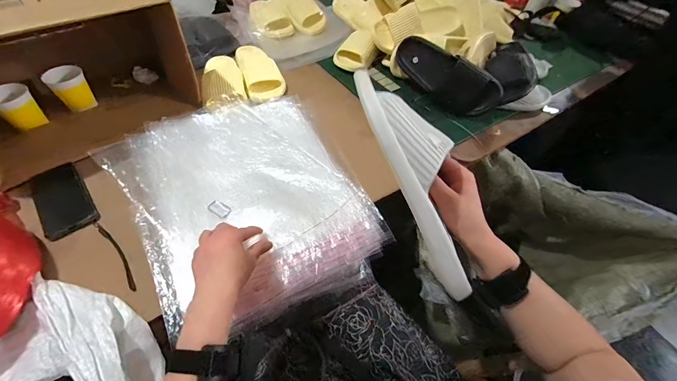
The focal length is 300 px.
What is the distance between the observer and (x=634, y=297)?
57.2 centimetres

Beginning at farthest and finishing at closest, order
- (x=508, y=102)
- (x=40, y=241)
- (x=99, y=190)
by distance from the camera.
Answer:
(x=508, y=102)
(x=99, y=190)
(x=40, y=241)

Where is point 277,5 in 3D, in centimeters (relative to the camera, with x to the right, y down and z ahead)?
(-20.8, -63.5, 102.7)

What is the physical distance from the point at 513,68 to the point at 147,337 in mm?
951

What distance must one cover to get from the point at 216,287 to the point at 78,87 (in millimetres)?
657

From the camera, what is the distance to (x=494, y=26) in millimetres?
962

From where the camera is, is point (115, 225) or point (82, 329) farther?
point (115, 225)

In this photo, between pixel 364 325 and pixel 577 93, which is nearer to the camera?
pixel 364 325

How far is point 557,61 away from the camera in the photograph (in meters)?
1.249

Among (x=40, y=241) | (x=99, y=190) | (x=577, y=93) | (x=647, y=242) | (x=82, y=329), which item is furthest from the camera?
(x=577, y=93)

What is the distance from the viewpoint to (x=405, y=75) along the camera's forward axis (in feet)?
2.768

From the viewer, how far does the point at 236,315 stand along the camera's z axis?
0.443m

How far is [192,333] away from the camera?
1.059 feet

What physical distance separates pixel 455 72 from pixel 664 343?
0.823 m

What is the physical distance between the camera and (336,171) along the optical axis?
1.937ft

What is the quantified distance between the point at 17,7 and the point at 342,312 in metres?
0.761

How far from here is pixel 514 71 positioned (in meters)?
0.764

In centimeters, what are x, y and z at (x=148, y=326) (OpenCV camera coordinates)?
(-27.7, 19.8, 43.6)

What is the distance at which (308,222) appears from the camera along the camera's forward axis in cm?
52.1

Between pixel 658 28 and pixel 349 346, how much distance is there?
5.236 feet

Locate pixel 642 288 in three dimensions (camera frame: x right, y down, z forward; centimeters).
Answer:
(58.7, 18.9, 57.9)

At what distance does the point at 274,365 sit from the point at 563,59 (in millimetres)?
1524

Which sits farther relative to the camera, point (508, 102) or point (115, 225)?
point (508, 102)
